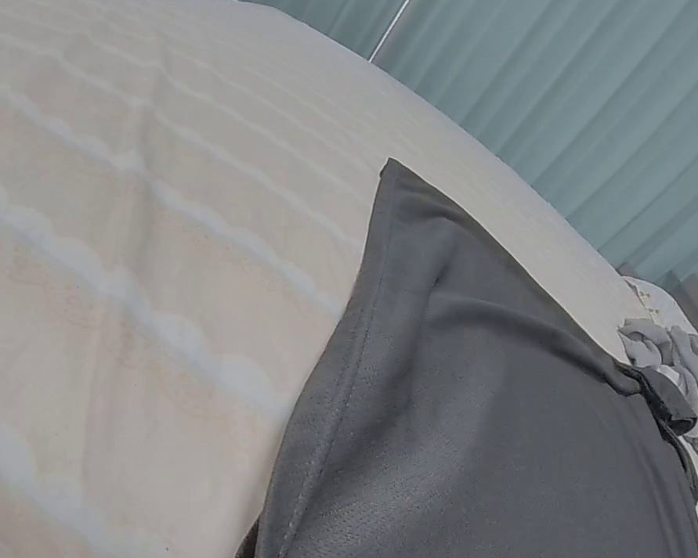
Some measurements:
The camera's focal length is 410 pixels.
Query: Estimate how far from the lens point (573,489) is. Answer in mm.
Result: About 234 mm.
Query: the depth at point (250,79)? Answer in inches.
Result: That's 17.0 in.
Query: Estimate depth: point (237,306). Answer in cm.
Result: About 17.1 cm.
